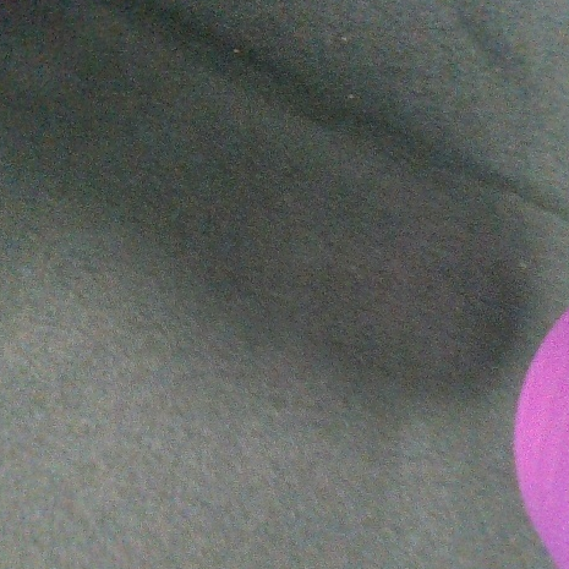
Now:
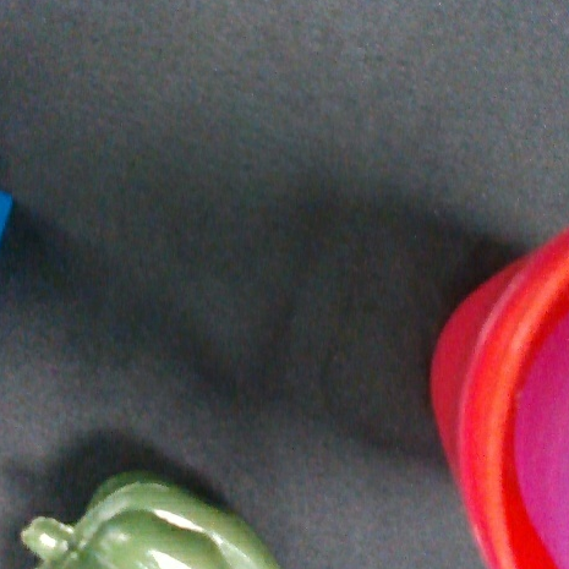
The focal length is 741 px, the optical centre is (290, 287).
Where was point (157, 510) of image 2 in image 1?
out of view
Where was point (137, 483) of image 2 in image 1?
out of view
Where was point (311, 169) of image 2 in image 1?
out of view
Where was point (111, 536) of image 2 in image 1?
out of view
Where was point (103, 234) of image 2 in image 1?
out of view
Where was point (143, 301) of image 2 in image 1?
out of view
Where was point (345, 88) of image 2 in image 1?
out of view
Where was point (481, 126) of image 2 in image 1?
out of view
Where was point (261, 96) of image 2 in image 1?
out of view
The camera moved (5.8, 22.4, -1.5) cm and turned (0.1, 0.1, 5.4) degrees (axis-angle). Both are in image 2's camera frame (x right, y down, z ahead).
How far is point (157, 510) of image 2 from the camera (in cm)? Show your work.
Match in image 1: out of view, so can't triangulate
Estimated depth: about 16.1 cm
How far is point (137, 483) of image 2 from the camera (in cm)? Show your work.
Match in image 1: out of view, so can't triangulate
Estimated depth: about 16.3 cm
